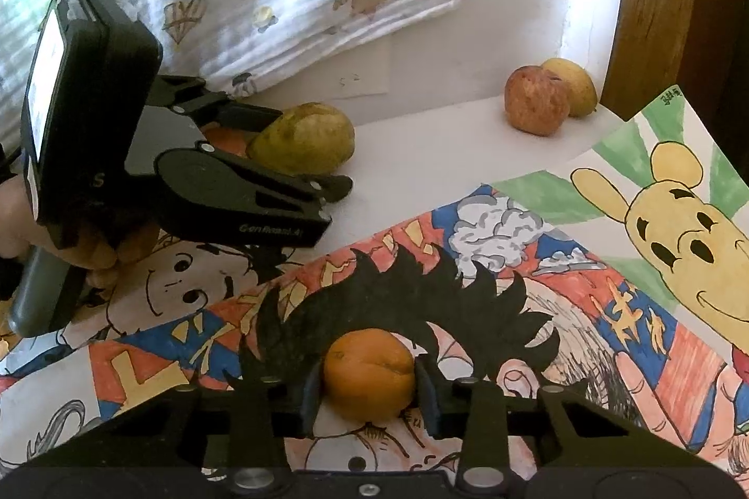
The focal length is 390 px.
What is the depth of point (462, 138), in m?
0.31
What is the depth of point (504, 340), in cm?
17.9
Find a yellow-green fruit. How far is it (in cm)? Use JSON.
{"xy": [311, 140], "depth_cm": 23.9}
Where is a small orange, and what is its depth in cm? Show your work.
Location: (369, 369)
Edges: (365, 329), (371, 421)
Span in pixels = sqrt((371 - 365)^2 + (421 - 329)^2) = 92 px
Physical span ≈ 3.7 cm
Depth = focal length * physical span / span in pixels = 390 * 3.7 / 92 = 15.7 cm
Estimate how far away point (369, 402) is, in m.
0.14
